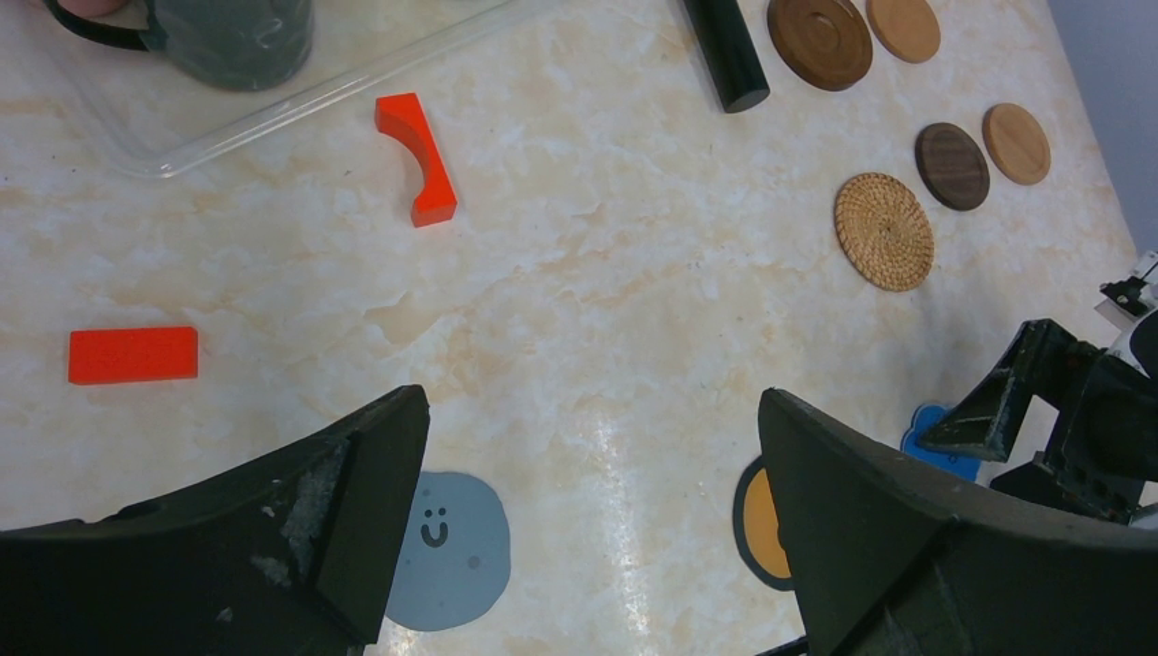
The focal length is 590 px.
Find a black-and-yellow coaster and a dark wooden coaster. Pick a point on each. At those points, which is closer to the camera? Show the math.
Black-and-yellow coaster: at (754, 509), depth ≈ 40.2 cm
Dark wooden coaster: at (951, 160), depth ≈ 55.4 cm
Comparison: 40.2 < 55.4
Closer to the camera: black-and-yellow coaster
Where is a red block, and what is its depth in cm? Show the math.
Pixel: (138, 354)
Opposite edges: (131, 330), (134, 381)
Apparent size = √((134 − 131)² + (381 − 330)²) = 51 px
Physical size ≈ 2.6 cm
Depth = focal length × physical size / apparent size = 590 × 2.6 / 51 = 30.1 cm
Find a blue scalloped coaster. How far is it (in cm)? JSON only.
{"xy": [926, 410], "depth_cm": 47.8}
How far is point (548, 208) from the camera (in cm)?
40.0
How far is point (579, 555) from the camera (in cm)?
35.4
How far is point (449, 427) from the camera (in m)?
0.345
